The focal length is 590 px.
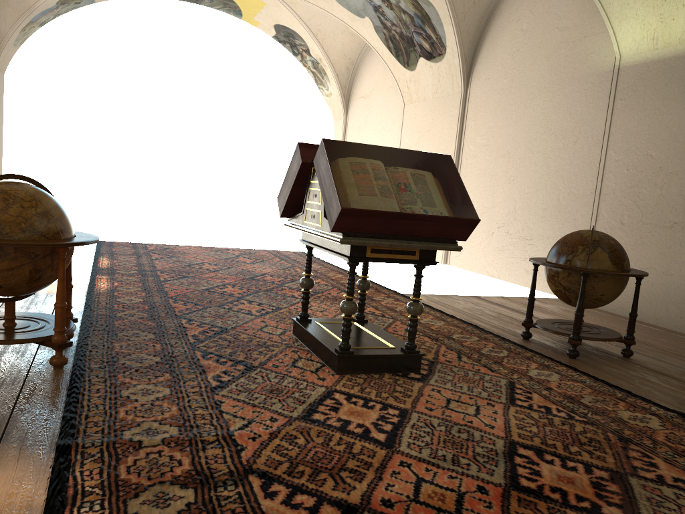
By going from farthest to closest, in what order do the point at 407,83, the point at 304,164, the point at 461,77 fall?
the point at 407,83 > the point at 461,77 > the point at 304,164

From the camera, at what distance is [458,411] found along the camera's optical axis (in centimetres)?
438

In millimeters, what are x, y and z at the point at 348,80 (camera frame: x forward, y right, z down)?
(20940, 201, -6642)

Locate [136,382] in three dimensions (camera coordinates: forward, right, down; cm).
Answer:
(434, -151, 83)

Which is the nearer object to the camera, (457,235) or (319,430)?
(319,430)

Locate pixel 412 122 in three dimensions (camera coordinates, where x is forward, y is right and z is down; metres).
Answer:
(16.58, 1.95, -4.08)

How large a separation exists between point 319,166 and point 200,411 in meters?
2.21

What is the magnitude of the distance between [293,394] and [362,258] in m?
1.23

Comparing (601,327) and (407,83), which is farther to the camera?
(407,83)

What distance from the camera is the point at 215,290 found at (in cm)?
827

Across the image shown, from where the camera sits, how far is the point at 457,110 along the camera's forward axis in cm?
1442

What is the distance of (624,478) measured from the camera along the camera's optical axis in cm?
352

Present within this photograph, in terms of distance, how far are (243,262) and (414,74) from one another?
7.92 meters

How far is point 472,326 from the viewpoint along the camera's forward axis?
24.6 feet

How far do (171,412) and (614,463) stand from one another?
2840mm

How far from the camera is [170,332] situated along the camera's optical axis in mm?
5825

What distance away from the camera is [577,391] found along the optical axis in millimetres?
5179

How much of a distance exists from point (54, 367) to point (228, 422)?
1689 mm

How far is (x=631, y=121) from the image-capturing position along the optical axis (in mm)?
9566

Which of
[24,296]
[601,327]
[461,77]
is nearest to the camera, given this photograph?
[24,296]

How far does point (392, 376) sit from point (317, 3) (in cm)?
1477

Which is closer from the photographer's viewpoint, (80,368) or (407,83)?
(80,368)

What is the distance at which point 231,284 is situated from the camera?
8867mm
